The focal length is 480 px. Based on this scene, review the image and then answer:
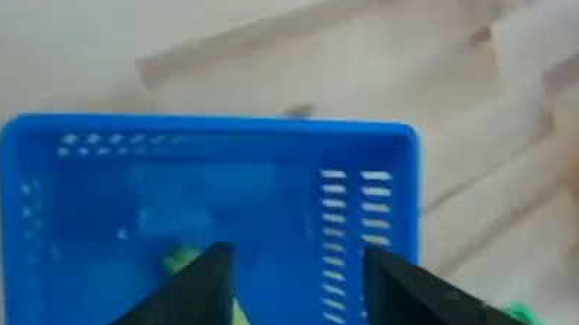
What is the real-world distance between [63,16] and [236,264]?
13.1 cm

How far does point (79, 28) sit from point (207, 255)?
137 mm

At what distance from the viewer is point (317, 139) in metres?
0.191

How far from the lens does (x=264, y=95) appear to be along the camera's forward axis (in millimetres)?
236

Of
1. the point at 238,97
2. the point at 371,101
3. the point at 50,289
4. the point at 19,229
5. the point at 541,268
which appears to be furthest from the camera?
the point at 541,268

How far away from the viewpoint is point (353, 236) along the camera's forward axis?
0.226 metres

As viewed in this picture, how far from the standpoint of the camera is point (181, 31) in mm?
213

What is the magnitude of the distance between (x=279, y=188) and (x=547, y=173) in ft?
0.761

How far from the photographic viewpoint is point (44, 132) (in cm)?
13.2

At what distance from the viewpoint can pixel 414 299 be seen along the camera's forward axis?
0.258ft

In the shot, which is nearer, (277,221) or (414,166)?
(414,166)

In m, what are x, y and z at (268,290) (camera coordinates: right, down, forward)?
(-0.010, 0.063, 0.232)

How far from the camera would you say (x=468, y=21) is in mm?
315

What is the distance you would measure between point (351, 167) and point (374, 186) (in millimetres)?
16

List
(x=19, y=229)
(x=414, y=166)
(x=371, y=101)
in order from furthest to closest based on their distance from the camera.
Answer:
(x=371, y=101)
(x=414, y=166)
(x=19, y=229)

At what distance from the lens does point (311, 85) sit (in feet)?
0.822

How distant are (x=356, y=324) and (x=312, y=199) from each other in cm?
6.3

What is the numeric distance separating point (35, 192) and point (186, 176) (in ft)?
0.234

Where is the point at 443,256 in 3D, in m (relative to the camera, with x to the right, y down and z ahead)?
(0.096, 0.060, 0.303)

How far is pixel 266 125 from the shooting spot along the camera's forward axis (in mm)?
165

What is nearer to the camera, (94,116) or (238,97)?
(94,116)

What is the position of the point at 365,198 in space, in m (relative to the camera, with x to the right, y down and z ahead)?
(0.034, 0.017, 0.220)

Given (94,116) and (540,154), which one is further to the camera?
(540,154)
